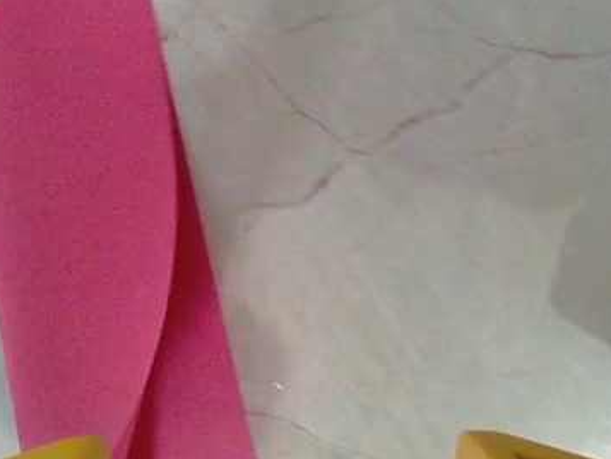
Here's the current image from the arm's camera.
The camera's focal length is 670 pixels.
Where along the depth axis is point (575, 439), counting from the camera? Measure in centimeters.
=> Looks like 11.6 centimeters.
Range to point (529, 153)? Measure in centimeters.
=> It's 11.1 centimeters away.
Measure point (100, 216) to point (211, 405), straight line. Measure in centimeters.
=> Around 6.0 centimeters.
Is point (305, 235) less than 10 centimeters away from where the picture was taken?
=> No
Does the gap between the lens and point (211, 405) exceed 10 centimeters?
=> Yes
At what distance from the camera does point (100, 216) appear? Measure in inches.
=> Point (100, 216) sits about 7.2 inches away.
